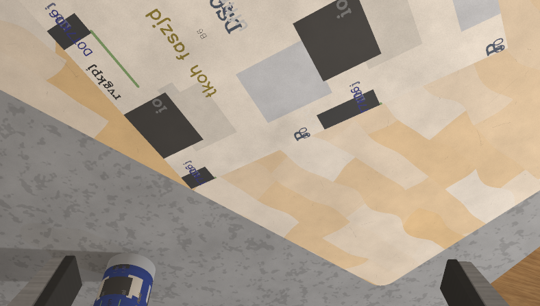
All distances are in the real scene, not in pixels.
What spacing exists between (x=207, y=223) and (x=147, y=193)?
0.232 feet

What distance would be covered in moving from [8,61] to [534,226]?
52.8 centimetres

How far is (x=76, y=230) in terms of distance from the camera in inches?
17.27

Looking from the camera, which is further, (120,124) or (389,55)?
(120,124)

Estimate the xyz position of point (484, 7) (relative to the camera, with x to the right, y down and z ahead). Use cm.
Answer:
(15.6, -10.5, 30.1)

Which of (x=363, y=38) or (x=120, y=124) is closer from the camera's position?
(x=363, y=38)

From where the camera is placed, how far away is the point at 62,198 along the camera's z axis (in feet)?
1.343

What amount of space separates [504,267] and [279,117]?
0.345 metres

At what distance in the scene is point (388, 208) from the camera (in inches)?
16.84

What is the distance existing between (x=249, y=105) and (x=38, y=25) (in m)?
0.167

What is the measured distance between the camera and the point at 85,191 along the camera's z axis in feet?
1.325

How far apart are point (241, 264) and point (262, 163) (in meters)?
0.153

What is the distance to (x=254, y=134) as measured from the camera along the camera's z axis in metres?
0.366

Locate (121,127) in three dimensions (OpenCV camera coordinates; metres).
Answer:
(-0.129, -0.022, 0.358)

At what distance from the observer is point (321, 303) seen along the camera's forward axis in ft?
1.751

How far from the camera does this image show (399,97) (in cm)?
34.7

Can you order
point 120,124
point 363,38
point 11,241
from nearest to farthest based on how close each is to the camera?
point 363,38, point 120,124, point 11,241

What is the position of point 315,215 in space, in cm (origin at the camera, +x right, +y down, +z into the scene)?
(4.7, 6.4, 43.1)

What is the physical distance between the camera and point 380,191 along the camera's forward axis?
1.355 feet

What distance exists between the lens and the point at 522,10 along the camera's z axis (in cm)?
30.4

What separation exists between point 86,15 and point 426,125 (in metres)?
0.289

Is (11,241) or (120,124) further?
(11,241)

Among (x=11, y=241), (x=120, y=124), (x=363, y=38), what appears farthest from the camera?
(x=11, y=241)
